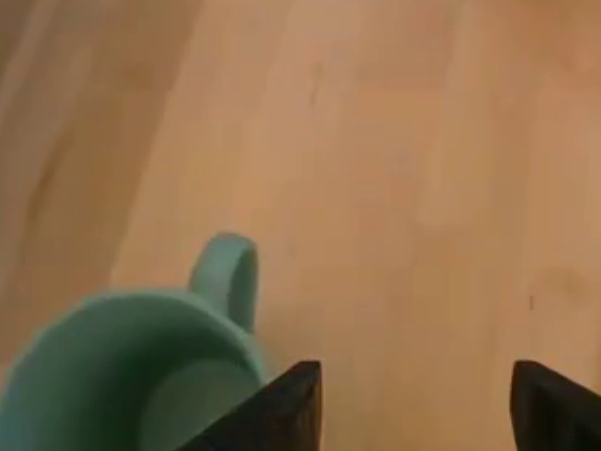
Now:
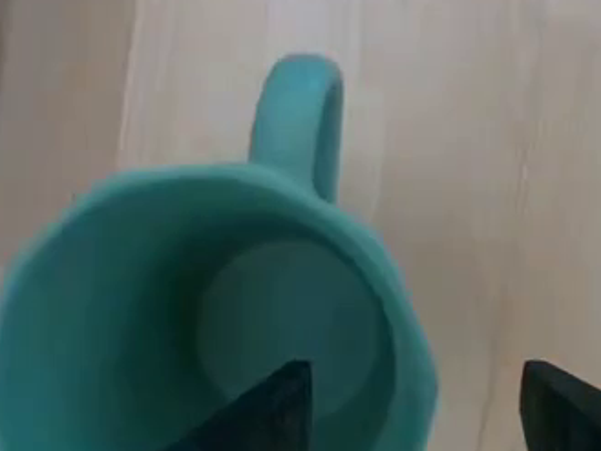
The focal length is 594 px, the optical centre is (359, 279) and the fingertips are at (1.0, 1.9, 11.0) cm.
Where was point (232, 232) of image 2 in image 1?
[175, 347]
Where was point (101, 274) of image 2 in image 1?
[77, 359]
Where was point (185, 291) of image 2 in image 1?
[134, 394]
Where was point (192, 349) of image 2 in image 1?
[134, 439]
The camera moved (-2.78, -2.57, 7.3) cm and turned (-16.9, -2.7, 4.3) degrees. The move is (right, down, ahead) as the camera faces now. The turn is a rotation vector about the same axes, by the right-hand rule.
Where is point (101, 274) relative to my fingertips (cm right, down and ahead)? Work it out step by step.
Match in image 1: (77, 359)
Lens distortion: small
Without the rotation = (77, 359) rotated by (16.9, 2.7, -4.3) degrees = (111, 202)
Parallax in y = 202 - 274 = -72 px
Pixels from centre = 202 - 279 = -77 px
Depth = (focal length * move down - pixels from centre * move ahead) / parallax = (594 * (-2.57) - (-77) * 7.3) / (-72) = (-1526.58 - (-562.1)) / (-72) = -964.48 / (-72) = 13.4 cm
Right of the camera = (x - centre x) * depth / focal length = (101 - 359) * 13.4 / 594 = -5.8 cm
Down from the camera = (y - centre y) * depth / focal length = (274 - 279) * 13.4 / 594 = -0.1 cm
From the fingertips = (right, down, depth) - fingertips = (-5.8, -0.1, 13.4) - (1.0, 1.9, 11.0) = (-6.8, -2.0, 2.4) cm
Would closing now pinch that exact spot? no
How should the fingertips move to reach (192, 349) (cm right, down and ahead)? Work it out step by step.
Match in image 1: (134, 439)
Lens distortion: small
Without the rotation = (134, 439) rotated by (16.9, 2.7, -4.3) degrees = (179, 274)
Parallax in y = 274 - 349 = -75 px
Pixels from centre = 274 - 279 = -5 px
Depth = (focal length * move down - pixels from centre * move ahead) / parallax = (594 * (-2.57) - (-5) * 7.3) / (-75) = (-1526.58 - (-36.5)) / (-75) = -1490.08 / (-75) = 19.9 cm
Right of the camera = (x - centre x) * depth / focal length = (192 - 359) * 19.9 / 594 = -5.6 cm
Down from the camera = (y - centre y) * depth / focal length = (349 - 279) * 19.9 / 594 = 2.3 cm
From the fingertips = (right, down, depth) - fingertips = (-5.6, 2.3, 19.9) - (1.0, 1.9, 11.0) = (-6.6, 0.4, 8.9) cm
Would closing now pinch that exact spot? no
